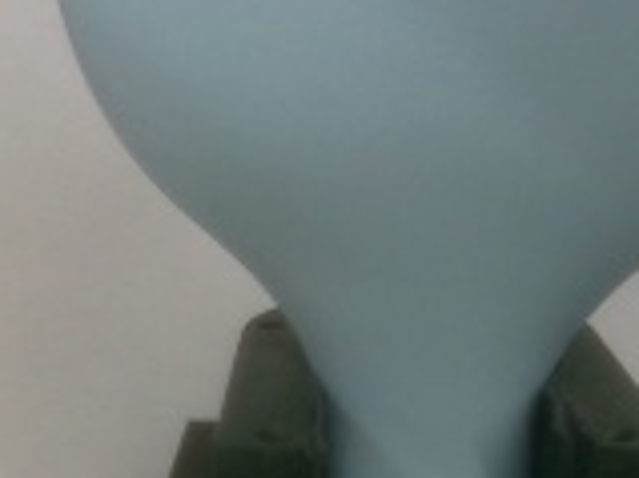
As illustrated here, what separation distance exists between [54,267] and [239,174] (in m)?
0.148

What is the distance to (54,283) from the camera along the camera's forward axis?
0.203m

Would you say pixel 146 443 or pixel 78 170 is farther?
pixel 78 170

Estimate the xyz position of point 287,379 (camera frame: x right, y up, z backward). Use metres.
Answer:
(-0.003, -0.013, -0.080)

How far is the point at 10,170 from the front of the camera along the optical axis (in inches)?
8.57

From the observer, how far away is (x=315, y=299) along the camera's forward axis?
7.3cm

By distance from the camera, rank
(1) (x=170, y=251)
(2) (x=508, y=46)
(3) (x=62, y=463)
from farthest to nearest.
(1) (x=170, y=251)
(3) (x=62, y=463)
(2) (x=508, y=46)

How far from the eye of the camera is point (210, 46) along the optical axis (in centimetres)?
6.5

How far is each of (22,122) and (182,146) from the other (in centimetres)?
17.0

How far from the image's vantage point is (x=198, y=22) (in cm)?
6.4

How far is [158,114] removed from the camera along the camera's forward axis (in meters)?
0.069

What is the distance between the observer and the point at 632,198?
0.069 m

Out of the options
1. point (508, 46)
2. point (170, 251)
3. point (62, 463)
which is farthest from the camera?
point (170, 251)

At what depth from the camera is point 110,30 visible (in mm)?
68

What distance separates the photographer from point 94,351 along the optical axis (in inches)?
7.70

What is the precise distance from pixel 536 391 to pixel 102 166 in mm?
162

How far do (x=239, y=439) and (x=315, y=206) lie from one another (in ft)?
0.066

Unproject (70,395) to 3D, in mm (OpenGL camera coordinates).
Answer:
(-55, -35, -190)

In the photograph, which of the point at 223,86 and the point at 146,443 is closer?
the point at 223,86

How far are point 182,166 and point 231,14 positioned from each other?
1.3 cm

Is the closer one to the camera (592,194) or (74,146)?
(592,194)

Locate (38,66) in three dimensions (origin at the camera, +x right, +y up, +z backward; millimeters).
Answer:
(-73, 45, -233)
